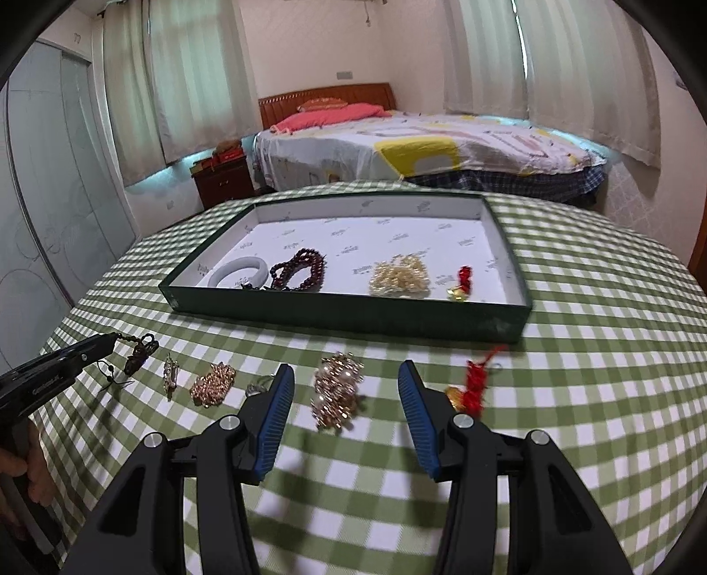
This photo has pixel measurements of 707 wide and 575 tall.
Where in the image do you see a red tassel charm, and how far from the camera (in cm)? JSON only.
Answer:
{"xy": [475, 389], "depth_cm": 13.3}

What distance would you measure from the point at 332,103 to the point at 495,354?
2.334m

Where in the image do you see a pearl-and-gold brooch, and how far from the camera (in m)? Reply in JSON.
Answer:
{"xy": [334, 393], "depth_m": 0.147}

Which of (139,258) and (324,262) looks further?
(139,258)

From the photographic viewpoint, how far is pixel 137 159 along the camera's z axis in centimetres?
154.7

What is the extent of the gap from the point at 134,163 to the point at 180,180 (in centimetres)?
49.4

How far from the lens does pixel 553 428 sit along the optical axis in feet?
0.359

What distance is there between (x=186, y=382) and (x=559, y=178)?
4.003ft

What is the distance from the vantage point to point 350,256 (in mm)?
275

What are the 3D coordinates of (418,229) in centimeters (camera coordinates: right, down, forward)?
(8.6, -8.6, 29.9)

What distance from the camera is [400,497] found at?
0.345 feet

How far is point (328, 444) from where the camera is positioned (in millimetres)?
134

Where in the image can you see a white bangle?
(239,272)

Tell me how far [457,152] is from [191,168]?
1.992 m

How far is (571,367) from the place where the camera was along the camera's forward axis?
13.4 centimetres

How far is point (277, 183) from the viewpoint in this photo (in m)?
1.510

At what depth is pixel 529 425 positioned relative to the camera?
4.58 inches

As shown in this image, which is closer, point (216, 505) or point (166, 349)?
point (216, 505)

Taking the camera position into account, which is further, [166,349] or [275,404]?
[166,349]

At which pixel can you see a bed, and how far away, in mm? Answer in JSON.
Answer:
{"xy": [419, 146], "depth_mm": 502}

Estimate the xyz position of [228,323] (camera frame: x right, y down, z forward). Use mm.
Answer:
(-103, 18, 225)

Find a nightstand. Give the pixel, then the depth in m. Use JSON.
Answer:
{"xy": [223, 179], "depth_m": 1.816}

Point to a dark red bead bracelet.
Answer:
(300, 274)
